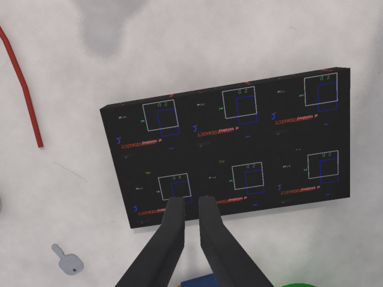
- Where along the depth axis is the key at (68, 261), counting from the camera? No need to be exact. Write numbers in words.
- three hundred fourteen millimetres
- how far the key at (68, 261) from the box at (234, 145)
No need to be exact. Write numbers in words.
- two hundred twenty-six millimetres
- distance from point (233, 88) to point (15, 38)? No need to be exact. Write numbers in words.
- one hundred ninety-seven millimetres
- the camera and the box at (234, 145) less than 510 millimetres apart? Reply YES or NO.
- YES
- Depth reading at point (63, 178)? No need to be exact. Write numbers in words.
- two hundred eighty-eight millimetres
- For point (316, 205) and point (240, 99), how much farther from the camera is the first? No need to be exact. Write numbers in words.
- fifty-eight millimetres
